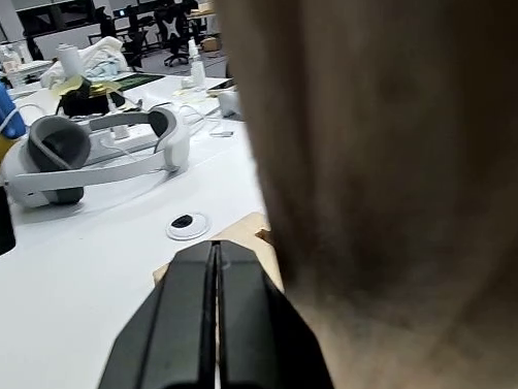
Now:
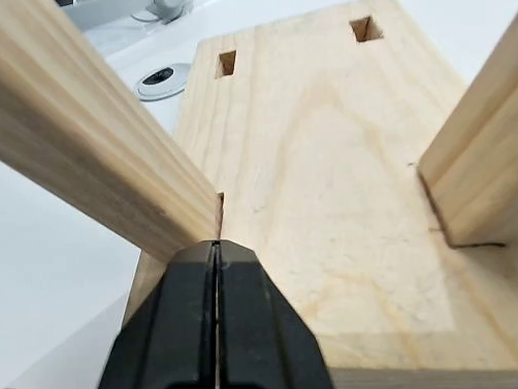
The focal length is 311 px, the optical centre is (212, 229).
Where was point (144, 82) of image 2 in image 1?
[172, 224]
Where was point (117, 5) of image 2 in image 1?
[142, 167]
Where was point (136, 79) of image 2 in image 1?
[165, 222]
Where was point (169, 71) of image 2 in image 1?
[189, 218]
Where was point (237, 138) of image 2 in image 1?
hidden
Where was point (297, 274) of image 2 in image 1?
hidden
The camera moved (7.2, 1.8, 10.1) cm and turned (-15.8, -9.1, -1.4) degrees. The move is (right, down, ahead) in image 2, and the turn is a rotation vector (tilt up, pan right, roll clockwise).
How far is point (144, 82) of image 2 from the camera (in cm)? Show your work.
In image 1: (172, 224)
Lens distortion: small
Without the rotation = (172, 224) rotated by (15.8, 9.1, 1.4) degrees = (222, 135)
Parallax in x = 222 - 144 = 78 px
Pixels from centre = 222 - 212 = 10 px
Depth = (focal length * move right - pixels from centre * move ahead) / parallax = (311 * 7.2 - 10 * 10.1) / 78 = (2239.2 - 101) / 78 = 2138.2 / 78 = 27.4 cm
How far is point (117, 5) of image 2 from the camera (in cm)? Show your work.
In image 1: (142, 167)
Lens distortion: small
Without the rotation = (142, 167) rotated by (15.8, 9.1, 1.4) degrees = (191, 71)
Parallax in x = 191 - 117 = 74 px
Pixels from centre = 191 - 212 = -21 px
Depth = (focal length * move right - pixels from centre * move ahead) / parallax = (311 * 7.2 - (-21) * 10.1) / 74 = (2239.2 - (-212.1)) / 74 = 2451.3 / 74 = 33.1 cm
